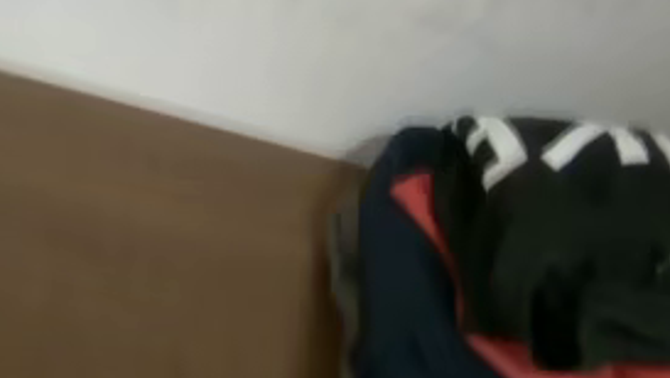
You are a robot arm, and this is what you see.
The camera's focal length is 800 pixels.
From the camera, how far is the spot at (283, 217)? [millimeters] 570 mm
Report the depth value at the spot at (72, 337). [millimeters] 422 mm
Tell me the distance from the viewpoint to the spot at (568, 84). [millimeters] 626 mm
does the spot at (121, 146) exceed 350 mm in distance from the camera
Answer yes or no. Yes
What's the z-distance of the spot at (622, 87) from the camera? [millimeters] 628 mm
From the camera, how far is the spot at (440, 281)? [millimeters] 472 mm
